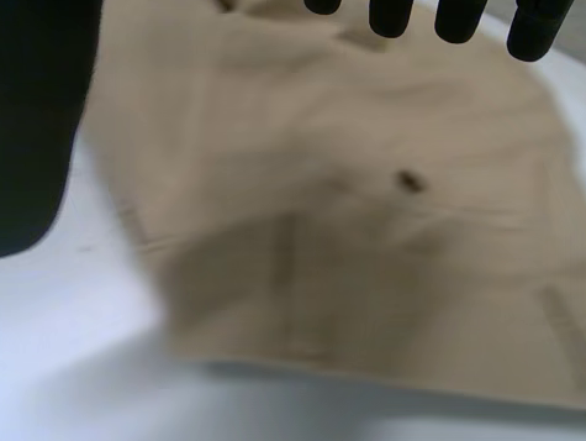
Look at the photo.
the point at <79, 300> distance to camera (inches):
8.2
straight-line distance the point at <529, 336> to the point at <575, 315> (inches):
1.5
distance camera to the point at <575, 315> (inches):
9.8
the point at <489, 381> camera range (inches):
8.3
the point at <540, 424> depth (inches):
7.8
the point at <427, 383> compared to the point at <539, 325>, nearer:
point at <427, 383>
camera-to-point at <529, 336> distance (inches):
9.2
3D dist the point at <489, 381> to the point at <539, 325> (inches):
2.0
